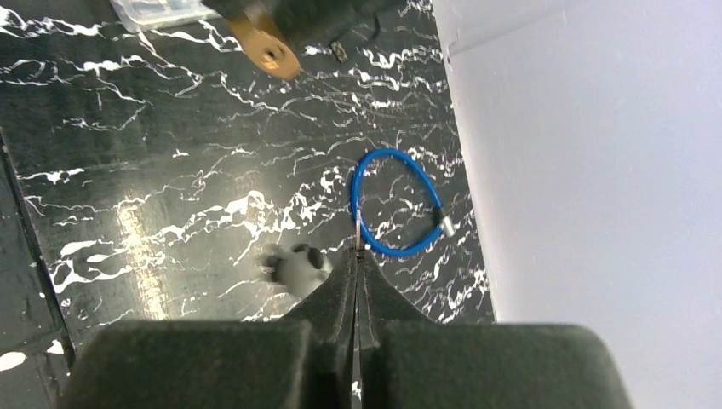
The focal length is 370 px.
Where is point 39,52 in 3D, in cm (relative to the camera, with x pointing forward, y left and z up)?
(31.7, 27.9, 13.5)

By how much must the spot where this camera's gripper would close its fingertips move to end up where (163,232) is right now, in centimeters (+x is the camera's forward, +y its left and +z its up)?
(22.5, 19.4, -0.7)

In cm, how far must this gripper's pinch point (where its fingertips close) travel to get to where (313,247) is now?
36.0

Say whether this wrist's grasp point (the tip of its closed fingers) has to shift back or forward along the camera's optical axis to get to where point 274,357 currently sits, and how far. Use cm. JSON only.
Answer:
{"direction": "back", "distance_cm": 11.8}

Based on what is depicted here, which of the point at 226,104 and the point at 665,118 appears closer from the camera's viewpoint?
the point at 226,104

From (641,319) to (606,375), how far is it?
0.80m

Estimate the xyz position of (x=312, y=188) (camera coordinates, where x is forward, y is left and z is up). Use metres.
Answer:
(0.508, 0.068, 0.027)

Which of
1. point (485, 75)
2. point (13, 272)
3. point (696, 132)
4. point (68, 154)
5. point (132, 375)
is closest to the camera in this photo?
point (132, 375)

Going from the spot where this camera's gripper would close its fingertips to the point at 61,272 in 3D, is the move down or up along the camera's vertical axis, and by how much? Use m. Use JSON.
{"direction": "down", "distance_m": 0.038}

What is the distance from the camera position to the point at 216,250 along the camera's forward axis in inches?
16.15

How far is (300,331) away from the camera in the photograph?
1.40 inches

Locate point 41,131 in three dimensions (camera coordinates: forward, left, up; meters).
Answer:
(0.314, 0.275, 0.066)

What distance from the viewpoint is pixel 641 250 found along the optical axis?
62.3 cm

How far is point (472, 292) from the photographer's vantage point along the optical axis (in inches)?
30.49

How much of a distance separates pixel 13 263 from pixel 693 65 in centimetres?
83.3

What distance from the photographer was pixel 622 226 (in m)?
0.63

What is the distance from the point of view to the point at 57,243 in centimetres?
31.5

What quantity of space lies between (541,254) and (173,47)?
2.360ft

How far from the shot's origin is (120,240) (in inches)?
13.68

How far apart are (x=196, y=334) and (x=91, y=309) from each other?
381 millimetres

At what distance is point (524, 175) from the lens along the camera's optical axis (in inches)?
28.86

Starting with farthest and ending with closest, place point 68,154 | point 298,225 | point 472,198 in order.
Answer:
1. point 472,198
2. point 298,225
3. point 68,154

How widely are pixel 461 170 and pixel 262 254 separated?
488 mm

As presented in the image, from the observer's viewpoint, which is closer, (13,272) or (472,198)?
(13,272)

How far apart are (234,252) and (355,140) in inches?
10.05

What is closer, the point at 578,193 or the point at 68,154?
the point at 68,154

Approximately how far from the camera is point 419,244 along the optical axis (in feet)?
2.14
